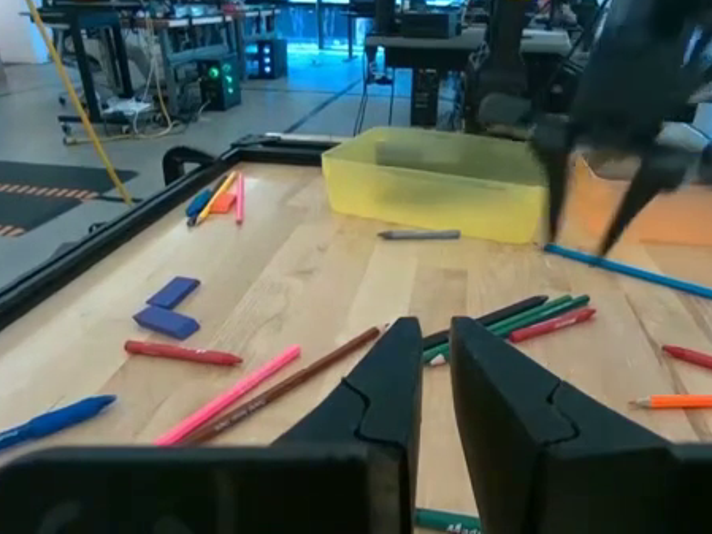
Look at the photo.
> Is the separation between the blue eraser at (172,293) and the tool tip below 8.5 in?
no
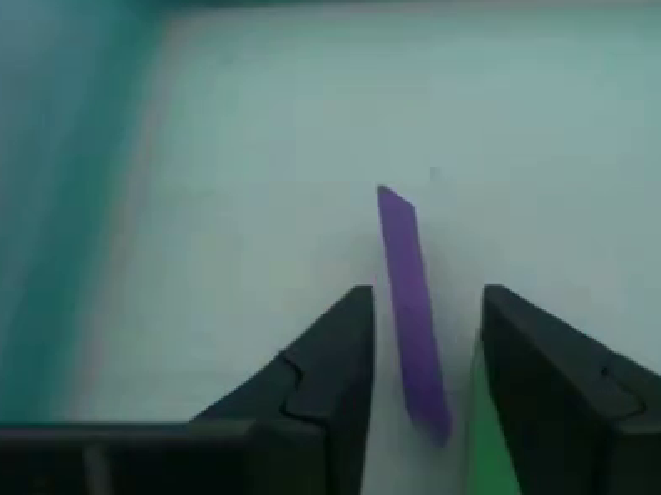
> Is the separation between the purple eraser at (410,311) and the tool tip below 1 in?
yes
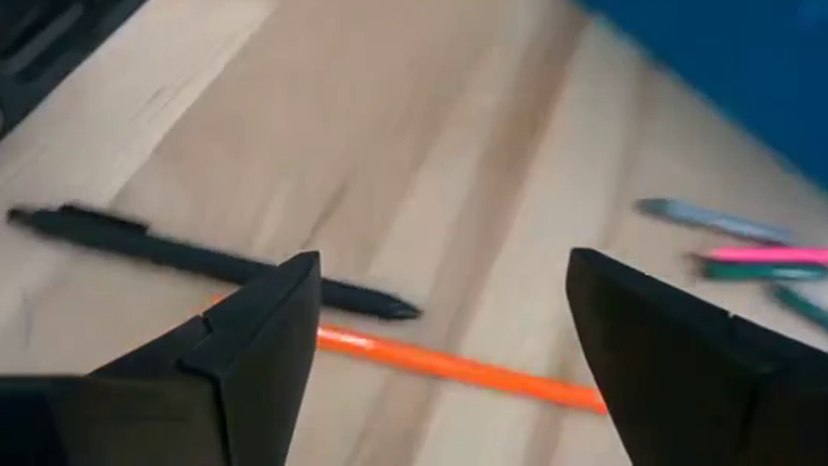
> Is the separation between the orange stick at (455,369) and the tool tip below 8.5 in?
yes
